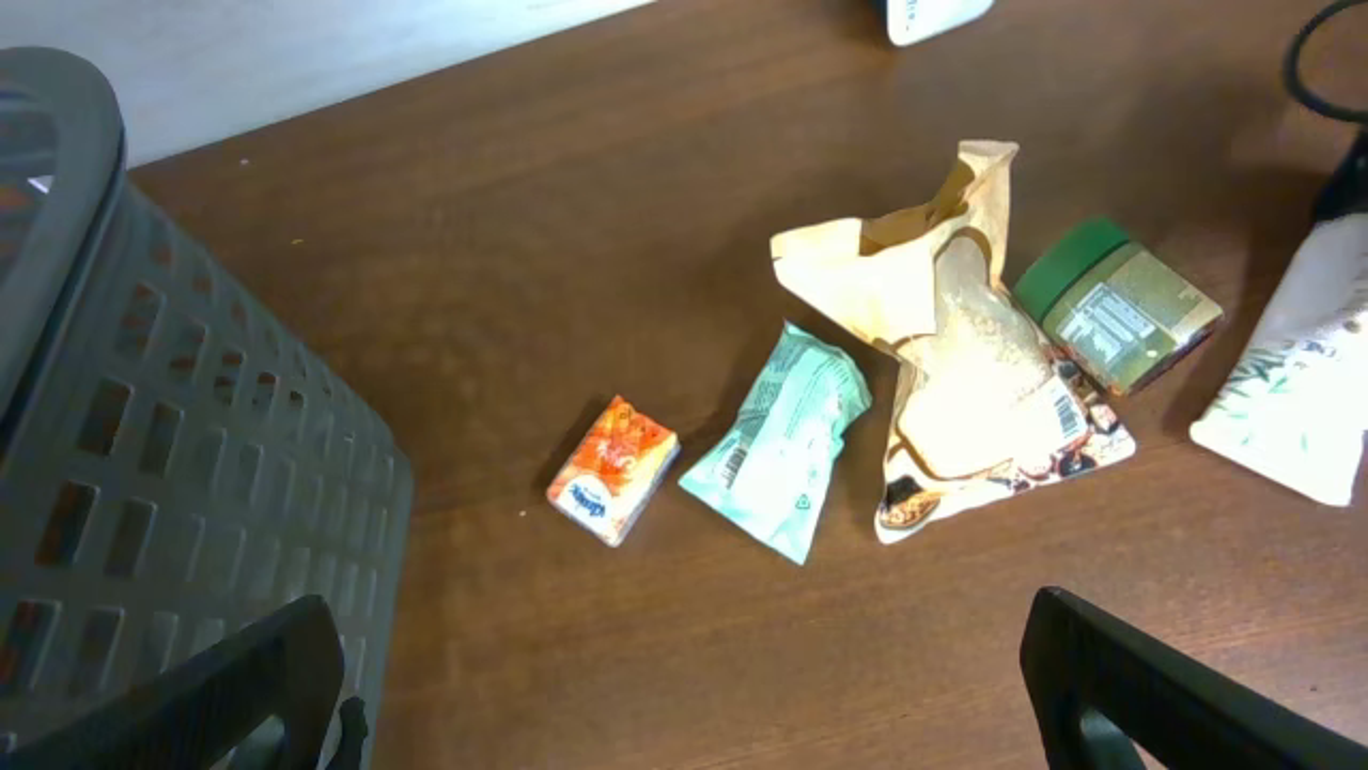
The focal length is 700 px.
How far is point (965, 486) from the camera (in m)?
0.379
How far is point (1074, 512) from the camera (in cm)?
38.2
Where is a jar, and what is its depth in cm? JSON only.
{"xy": [1114, 306], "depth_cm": 35.9}
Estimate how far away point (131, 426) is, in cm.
23.5
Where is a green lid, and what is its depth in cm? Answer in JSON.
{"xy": [1095, 238], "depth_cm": 37.4}
